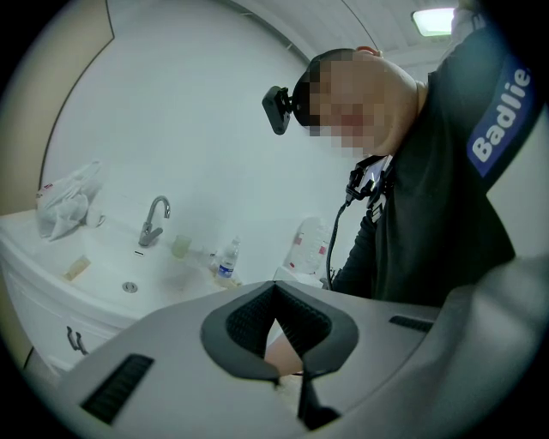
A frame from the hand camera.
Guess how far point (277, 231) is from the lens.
~0.985 m

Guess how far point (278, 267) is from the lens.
~1.053 m

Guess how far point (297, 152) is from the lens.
~0.976 m

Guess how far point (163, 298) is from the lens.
~0.402 m

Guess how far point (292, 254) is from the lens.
~1.053 m

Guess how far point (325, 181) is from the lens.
~1.246 m

